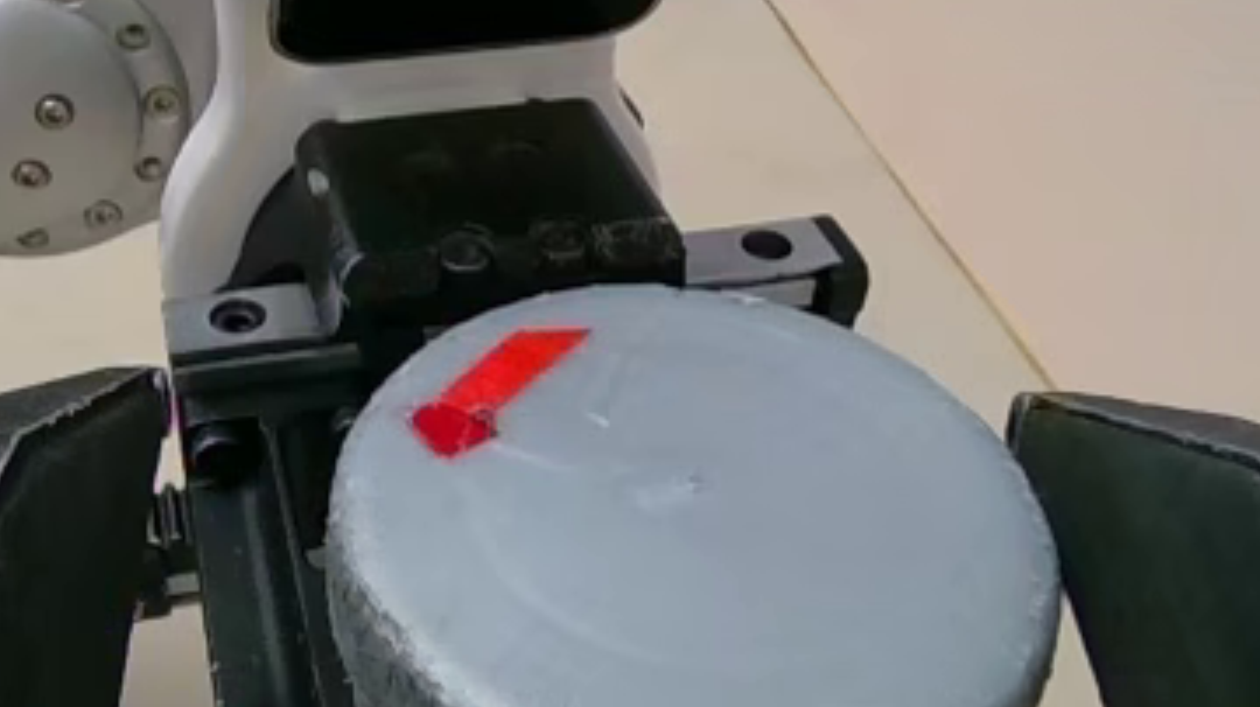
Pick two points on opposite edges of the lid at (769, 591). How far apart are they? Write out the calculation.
True size ≈ 4.3 cm
Edge pixels: (332, 570), (1055, 606)
Apparent size = √((1055 − 332)² + (606 − 570)²) = 724 px
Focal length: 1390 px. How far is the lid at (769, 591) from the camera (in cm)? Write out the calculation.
Depth = focal length × true size ÷ apparent size = 1390 × 4.3 ÷ 724 = 8.3 cm
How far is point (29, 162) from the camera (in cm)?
21.1
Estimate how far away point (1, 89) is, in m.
0.201
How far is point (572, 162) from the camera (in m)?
0.144
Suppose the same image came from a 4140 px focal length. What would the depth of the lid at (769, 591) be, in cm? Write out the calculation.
Depth = focal length × true size ÷ apparent size = 4140 × 4.3 ÷ 724 = 24.6 cm
